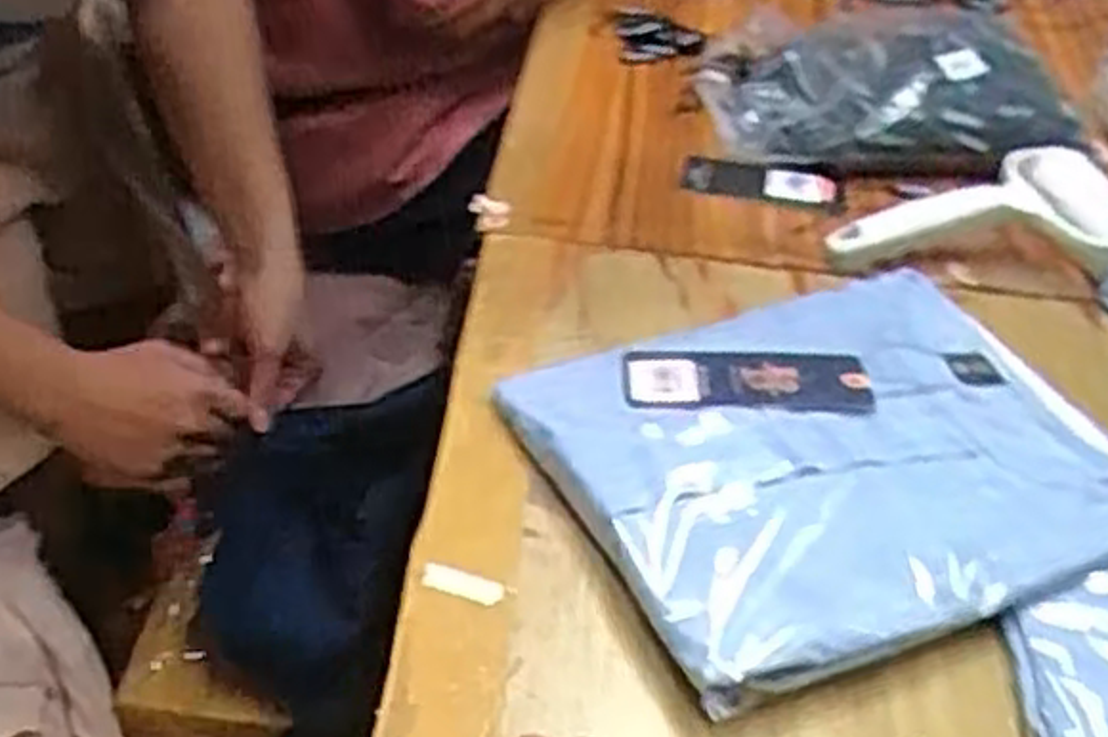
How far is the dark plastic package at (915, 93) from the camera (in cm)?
86.7
